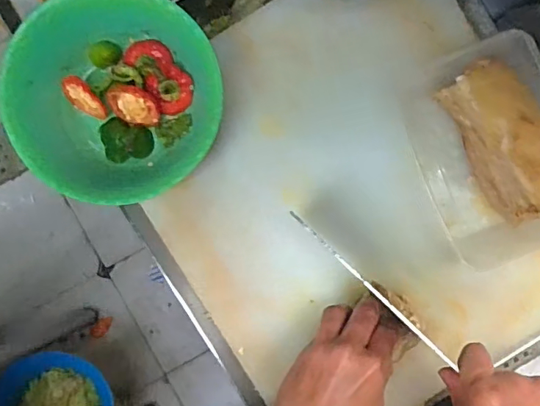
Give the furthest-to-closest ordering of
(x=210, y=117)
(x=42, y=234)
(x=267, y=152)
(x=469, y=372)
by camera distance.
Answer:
(x=42, y=234)
(x=267, y=152)
(x=210, y=117)
(x=469, y=372)

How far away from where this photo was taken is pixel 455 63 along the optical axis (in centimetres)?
42.1

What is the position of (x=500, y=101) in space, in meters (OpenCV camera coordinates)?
(0.186, -0.082, 0.395)

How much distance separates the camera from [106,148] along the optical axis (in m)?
0.459

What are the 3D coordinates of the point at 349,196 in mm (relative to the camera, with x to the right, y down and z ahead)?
(75, -6, 467)

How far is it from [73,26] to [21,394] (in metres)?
0.743

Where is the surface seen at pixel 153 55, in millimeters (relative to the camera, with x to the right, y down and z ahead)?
(-99, -126, 446)

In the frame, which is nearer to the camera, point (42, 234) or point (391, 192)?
point (391, 192)

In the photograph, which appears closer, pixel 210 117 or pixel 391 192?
pixel 210 117

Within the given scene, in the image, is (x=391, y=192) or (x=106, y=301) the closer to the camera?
(x=391, y=192)

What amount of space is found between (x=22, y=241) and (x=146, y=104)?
922 millimetres

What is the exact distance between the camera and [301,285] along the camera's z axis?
469 millimetres

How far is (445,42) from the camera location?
0.457 meters

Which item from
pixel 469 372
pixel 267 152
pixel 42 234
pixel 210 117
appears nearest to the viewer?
pixel 469 372

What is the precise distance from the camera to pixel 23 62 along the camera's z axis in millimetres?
420

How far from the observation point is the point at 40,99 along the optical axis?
43.5cm

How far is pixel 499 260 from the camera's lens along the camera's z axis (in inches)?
17.96

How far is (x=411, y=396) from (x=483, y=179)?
0.216 meters

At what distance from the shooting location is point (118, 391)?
118.5 centimetres

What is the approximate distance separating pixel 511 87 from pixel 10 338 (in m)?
1.113

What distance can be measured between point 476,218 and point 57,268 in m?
1.037

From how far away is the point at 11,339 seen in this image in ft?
3.655

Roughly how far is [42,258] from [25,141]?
87.9 cm
